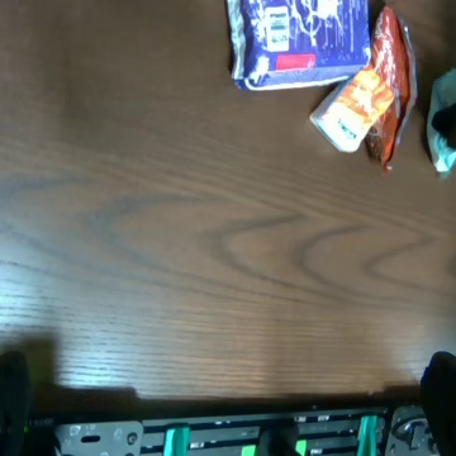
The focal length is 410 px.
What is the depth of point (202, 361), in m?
0.409
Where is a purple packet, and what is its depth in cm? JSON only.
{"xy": [302, 38], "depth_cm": 34.7}
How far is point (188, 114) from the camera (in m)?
0.372
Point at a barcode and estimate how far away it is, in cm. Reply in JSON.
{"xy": [279, 19], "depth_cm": 33.8}
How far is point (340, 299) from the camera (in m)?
0.472
